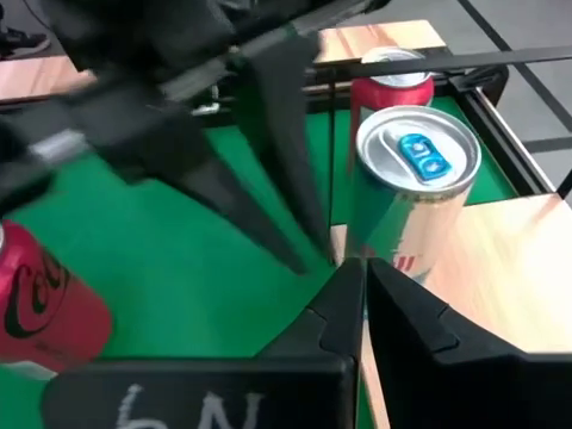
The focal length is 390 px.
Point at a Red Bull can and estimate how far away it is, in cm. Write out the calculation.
Position in the image: (420, 150)
Opposite edges: (357, 168), (460, 208)
Size in pixels = √((460 - 357)² + (208 - 168)²) = 110 px
Physical size ≈ 4.7 cm
Distance from the camera = focal length · physical size / size in pixels = 390 · 4.7 / 110 = 16.7 cm
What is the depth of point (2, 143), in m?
0.104
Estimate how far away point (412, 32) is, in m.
0.567
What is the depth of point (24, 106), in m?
0.425
